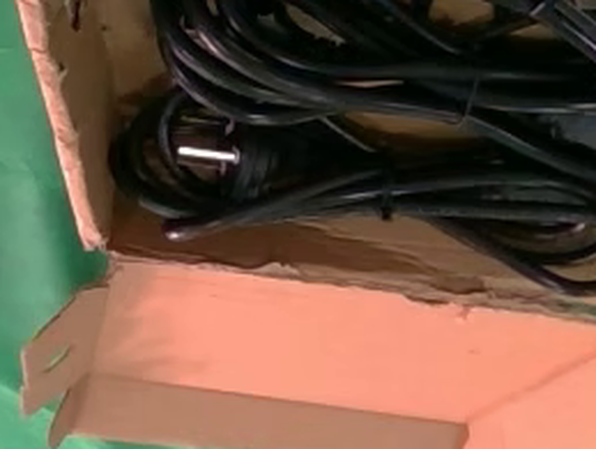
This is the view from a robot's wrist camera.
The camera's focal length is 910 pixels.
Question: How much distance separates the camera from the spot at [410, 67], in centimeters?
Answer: 29.3

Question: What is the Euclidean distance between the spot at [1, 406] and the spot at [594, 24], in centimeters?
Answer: 38.7

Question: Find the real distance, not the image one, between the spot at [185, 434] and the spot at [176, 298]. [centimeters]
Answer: 11.4

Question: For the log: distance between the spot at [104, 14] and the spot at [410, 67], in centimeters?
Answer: 10.2

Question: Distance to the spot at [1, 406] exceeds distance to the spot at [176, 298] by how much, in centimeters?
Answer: 9.8

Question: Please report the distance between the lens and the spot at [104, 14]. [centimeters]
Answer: 30.8

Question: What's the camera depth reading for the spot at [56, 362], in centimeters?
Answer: 39.8

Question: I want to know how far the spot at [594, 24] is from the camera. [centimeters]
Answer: 27.2

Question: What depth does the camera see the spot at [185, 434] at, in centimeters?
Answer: 49.1

